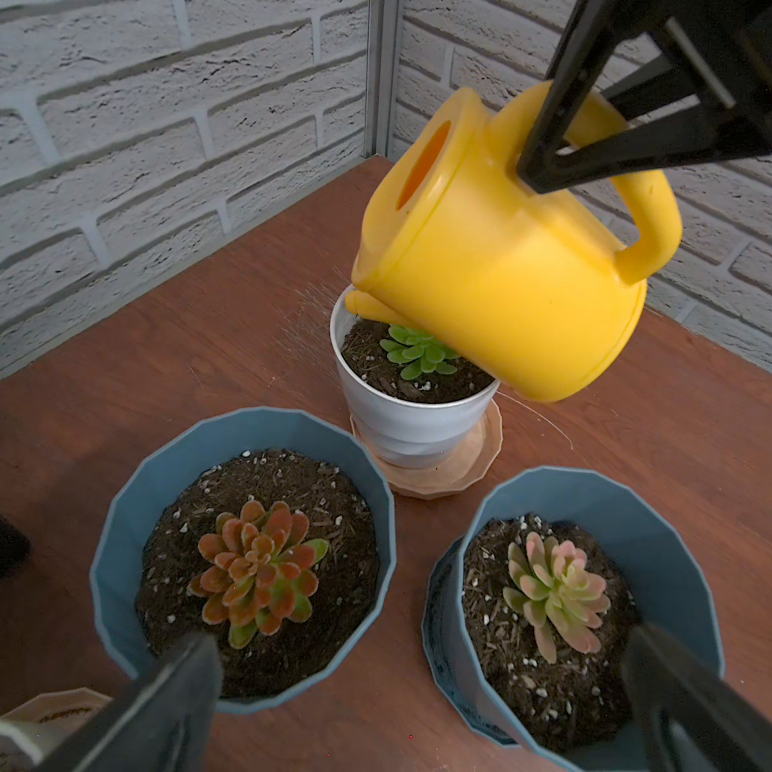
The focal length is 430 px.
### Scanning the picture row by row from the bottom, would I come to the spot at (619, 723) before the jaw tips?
yes

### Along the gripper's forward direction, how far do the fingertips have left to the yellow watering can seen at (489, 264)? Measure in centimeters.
12.7

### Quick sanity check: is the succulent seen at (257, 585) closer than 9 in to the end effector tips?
yes

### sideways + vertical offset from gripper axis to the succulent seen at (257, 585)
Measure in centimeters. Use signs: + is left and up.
(8.5, -9.0)

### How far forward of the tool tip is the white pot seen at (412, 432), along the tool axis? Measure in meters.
0.202

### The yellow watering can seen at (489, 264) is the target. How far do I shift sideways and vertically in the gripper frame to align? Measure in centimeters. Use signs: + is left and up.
(-2.7, 5.2)

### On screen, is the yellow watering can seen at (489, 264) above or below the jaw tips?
above

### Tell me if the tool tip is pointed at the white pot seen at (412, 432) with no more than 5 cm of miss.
no

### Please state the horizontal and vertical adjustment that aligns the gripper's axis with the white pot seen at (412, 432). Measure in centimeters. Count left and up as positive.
(1.0, -7.2)

